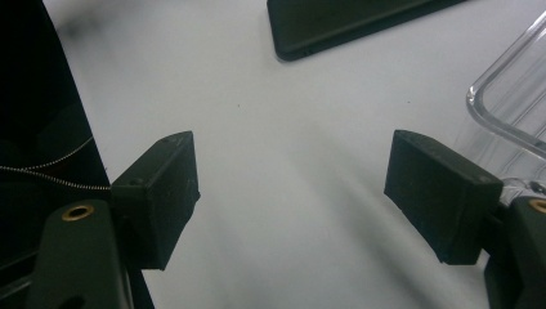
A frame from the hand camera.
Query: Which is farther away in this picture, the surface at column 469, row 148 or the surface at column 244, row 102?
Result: My answer is the surface at column 244, row 102.
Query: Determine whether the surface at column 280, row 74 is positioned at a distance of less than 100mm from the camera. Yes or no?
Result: no
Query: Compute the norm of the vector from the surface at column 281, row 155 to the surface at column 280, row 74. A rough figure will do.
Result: About 66mm apart.
